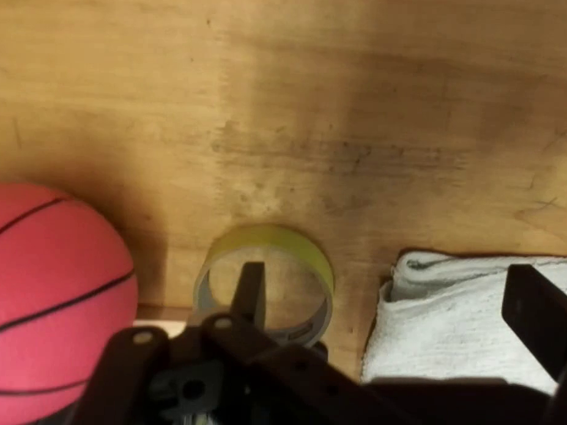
> How far away does the white cloth seen at 458,331 sit from the point where this was shot? Use centimeters. No need to be exact. Say it as you would aloud. Not visible? Then just say "skip".
twenty-seven centimetres
> Give the pixel coordinates of a pink ball. Not visible? Then just say "skip".
24,299
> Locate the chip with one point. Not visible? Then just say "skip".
skip
